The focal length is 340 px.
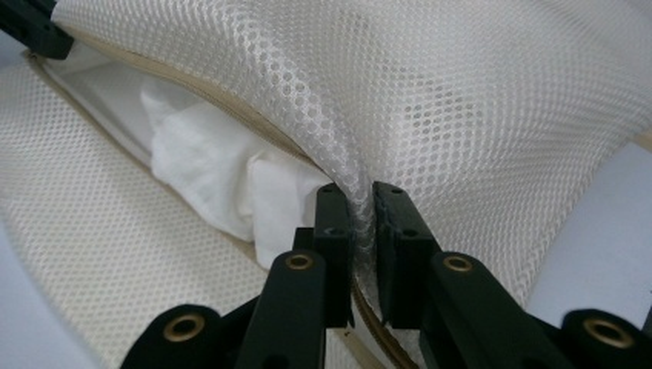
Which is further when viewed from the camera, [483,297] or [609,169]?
[609,169]

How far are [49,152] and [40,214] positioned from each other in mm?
43

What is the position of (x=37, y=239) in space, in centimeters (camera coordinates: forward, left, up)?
(18.7, 16.2, -3.1)

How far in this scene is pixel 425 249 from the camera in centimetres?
7.2

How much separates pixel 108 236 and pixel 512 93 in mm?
220

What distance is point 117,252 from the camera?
183 mm

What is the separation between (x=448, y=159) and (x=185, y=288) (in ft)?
0.474

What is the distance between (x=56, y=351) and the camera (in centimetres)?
16.6

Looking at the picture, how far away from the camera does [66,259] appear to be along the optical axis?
0.182 meters

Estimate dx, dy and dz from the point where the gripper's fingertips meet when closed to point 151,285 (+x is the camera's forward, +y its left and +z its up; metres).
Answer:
(0.063, 0.101, -0.047)

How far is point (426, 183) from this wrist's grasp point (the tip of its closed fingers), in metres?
0.027

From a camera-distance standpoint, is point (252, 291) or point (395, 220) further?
point (252, 291)

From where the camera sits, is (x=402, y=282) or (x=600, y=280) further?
(x=600, y=280)

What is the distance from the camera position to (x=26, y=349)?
0.544 ft

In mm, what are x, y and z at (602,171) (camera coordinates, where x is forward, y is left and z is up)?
(264, -220, 10)

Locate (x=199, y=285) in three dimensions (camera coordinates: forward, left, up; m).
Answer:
(0.175, 0.066, -0.053)

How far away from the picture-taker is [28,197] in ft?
0.645

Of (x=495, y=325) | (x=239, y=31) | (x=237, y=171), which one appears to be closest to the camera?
(x=495, y=325)

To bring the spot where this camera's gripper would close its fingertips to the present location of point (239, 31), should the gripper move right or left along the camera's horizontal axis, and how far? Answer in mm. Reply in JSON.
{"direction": "left", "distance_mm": 34}

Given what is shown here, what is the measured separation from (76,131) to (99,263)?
0.095 metres

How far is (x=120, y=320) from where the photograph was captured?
0.545ft

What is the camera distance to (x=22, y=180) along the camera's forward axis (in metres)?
0.202

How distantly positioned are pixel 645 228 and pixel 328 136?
27.8 centimetres

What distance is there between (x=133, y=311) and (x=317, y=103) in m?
0.149

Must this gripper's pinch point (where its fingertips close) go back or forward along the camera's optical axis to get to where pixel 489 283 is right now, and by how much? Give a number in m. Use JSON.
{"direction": "back", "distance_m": 0.050}

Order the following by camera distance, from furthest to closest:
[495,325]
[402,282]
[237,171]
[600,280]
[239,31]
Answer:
1. [600,280]
2. [237,171]
3. [239,31]
4. [402,282]
5. [495,325]

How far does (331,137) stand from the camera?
0.302 ft
